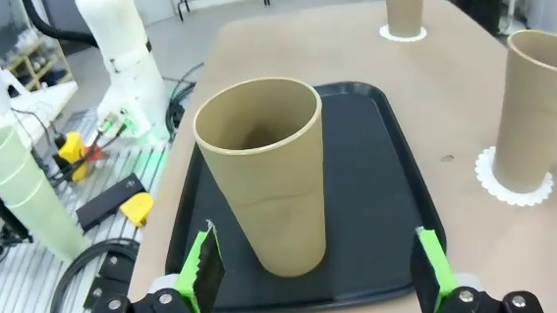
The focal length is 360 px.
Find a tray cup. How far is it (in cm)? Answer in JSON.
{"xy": [258, 130], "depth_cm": 28.3}
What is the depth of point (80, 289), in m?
0.459
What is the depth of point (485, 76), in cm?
53.2
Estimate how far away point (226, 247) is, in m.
0.338
